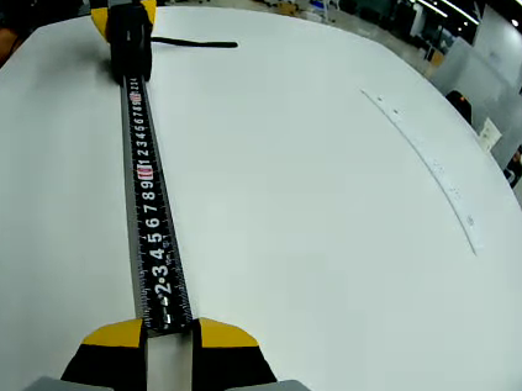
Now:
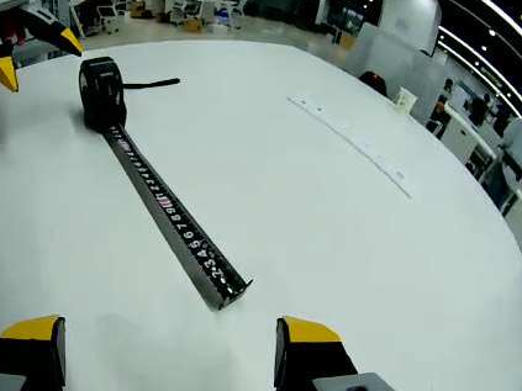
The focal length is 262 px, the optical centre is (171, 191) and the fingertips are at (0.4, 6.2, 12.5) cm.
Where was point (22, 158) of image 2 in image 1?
[37, 103]
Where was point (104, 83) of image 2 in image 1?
[125, 26]
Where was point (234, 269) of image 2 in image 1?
[186, 291]
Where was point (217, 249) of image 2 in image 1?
[178, 255]
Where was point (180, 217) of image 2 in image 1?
[155, 196]
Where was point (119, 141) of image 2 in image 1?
[131, 93]
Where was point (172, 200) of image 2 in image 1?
[155, 171]
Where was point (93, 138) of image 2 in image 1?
[109, 88]
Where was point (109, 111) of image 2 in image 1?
[130, 61]
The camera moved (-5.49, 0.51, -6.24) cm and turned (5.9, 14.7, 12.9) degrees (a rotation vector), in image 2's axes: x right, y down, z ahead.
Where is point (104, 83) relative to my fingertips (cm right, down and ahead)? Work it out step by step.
In image 1: (125, 26)
Lens distortion: noticeable, but triangulation still works here
Without the rotation = (125, 26) rotated by (-5.9, -14.7, -12.9) degrees = (21, 70)
Parallax in x = 21 - 104 = -83 px
Pixels from centre = 21 - 171 = -150 px
Depth = (focal length · move right - pixels from centre · move ahead) / parallax = (262 · (-5.49) - (-150) · (-6.24)) / (-83) = (-1438.38 - 936) / (-83) = -2374.38 / (-83) = 28.6 cm
Right of the camera ≈ -8.1 cm
Down from the camera ≈ -13.0 cm
Offset = (right, down, depth) - fingertips = (-8.1, -13.0, 28.6) - (0.4, 6.2, 12.5) = (-8.5, -19.2, 16.1) cm
If I closed now, would that point be between the fingertips? no
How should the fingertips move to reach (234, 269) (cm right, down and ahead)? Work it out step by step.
In image 1: (186, 291)
Lens distortion: small
Without the rotation = (186, 291) rotated by (-5.9, -14.7, -12.9) degrees = (144, 326)
Parallax in x = 144 - 234 = -90 px
Pixels from centre = 144 - 171 = -27 px
Depth = (focal length · move right - pixels from centre · move ahead) / parallax = (262 · (-5.49) - (-27) · (-6.24)) / (-90) = (-1438.38 - 168.48) / (-90) = -1606.86 / (-90) = 17.9 cm
Right of the camera ≈ 4.5 cm
Down from the camera ≈ 5.6 cm
Offset = (right, down, depth) - fingertips = (4.5, 5.6, 17.9) - (0.4, 6.2, 12.5) = (4.1, -0.6, 5.4) cm
If I closed now, would that point be between the fingertips? no
